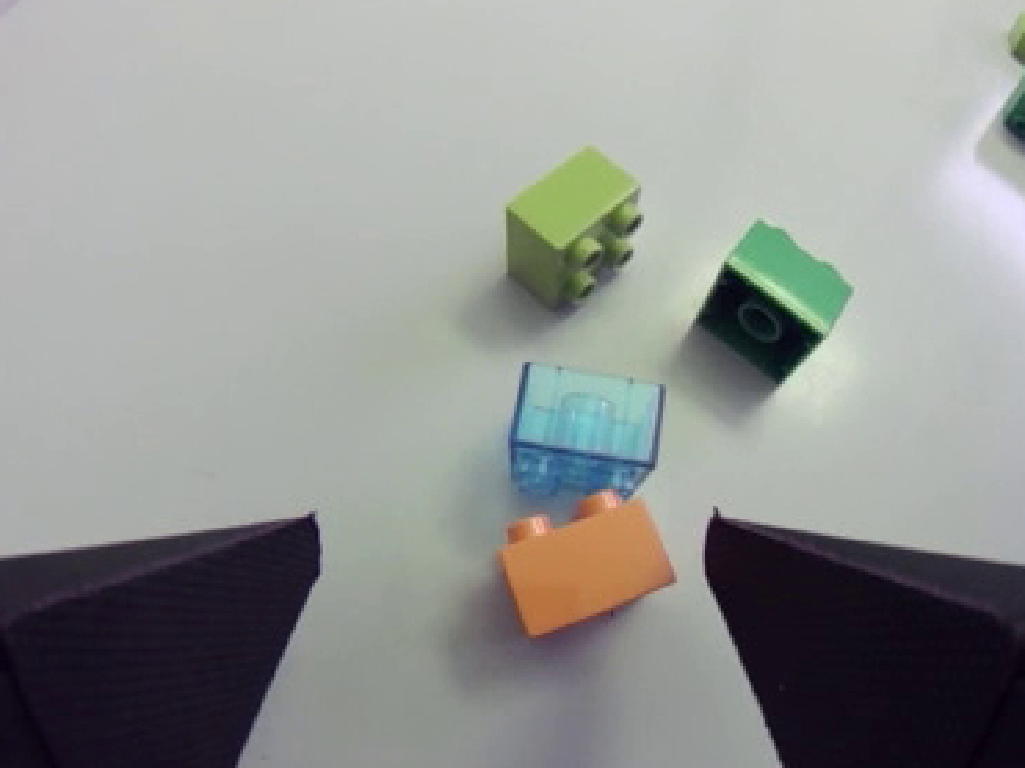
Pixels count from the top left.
To reach the horizontal middle of the picture, the green brick located at (777, 296) must slide left.
In image terms, the vertical direction the small orange brick located at (587, 567) must move to reach the green brick located at (777, 296) is up.
Horizontal move in the image needed to bring the green brick located at (777, 296) to the small orange brick located at (587, 567): left.
